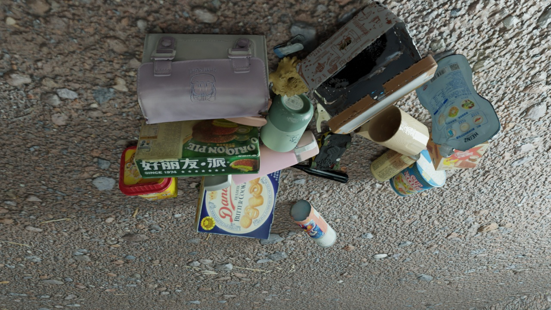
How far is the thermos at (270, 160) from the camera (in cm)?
86.0
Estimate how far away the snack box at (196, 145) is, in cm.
80.2
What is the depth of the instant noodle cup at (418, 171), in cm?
99.0
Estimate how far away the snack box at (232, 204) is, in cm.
93.8
